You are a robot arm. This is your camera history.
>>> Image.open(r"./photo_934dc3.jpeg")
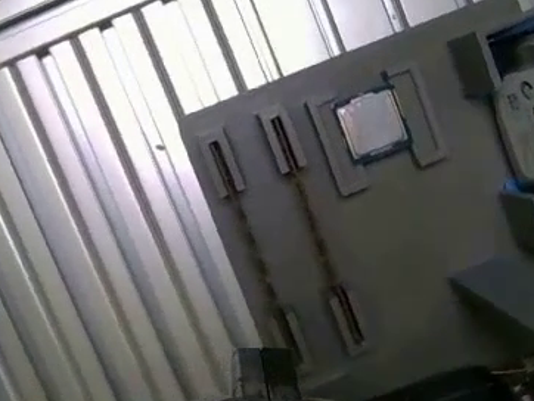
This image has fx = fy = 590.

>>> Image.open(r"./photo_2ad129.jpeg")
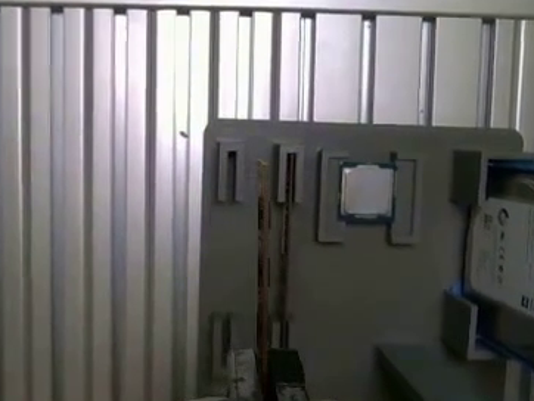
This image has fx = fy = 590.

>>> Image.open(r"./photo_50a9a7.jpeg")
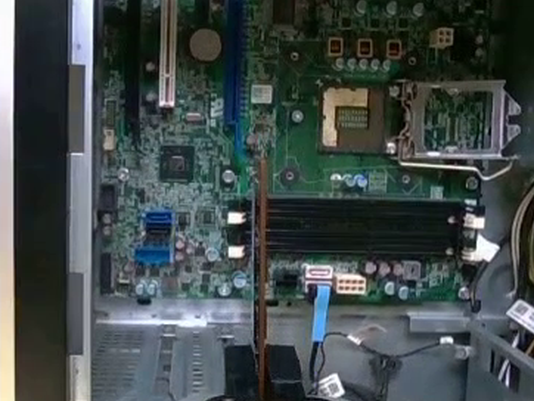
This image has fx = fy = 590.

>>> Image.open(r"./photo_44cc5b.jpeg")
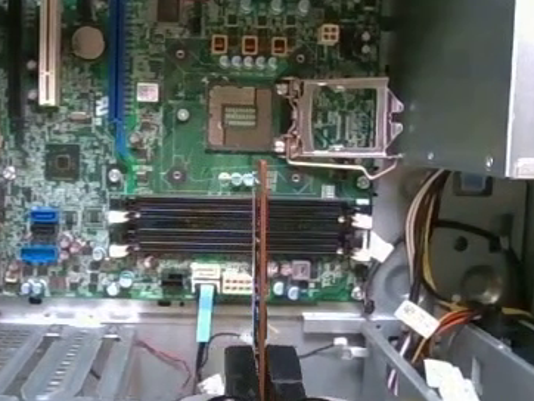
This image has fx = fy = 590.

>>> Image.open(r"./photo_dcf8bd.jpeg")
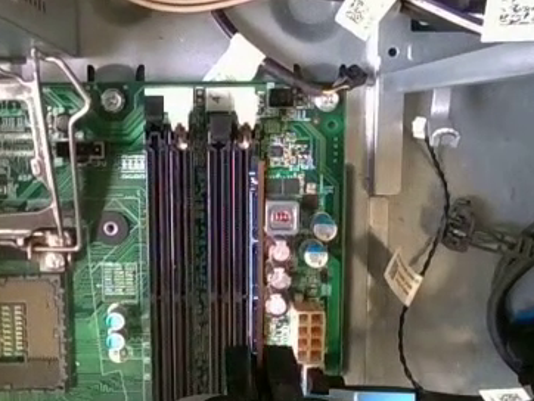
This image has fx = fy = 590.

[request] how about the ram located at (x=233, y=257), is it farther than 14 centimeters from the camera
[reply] yes
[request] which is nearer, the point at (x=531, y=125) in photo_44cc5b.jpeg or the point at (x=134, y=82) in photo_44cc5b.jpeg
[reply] point at (x=531, y=125) in photo_44cc5b.jpeg
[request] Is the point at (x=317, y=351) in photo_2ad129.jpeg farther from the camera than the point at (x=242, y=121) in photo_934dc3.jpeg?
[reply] yes
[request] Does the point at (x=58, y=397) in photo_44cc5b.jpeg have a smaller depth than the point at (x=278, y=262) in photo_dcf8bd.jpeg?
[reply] no
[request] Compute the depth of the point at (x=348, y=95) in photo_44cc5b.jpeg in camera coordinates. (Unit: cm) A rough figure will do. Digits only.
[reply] 37
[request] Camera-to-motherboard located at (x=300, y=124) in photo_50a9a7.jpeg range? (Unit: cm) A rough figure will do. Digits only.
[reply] 37
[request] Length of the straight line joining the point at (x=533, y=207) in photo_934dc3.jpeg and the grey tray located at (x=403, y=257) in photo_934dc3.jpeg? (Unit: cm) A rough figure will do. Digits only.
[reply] 7
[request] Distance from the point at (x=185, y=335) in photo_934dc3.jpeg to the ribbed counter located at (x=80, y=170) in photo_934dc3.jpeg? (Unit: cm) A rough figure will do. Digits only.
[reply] 12
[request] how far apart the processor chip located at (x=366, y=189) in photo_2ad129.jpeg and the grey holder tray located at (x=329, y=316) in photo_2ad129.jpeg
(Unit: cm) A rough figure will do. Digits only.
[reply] 9
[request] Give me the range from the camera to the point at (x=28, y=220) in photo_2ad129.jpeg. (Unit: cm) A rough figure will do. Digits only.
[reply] 36
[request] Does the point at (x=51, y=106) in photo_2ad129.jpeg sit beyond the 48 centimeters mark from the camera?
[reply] no
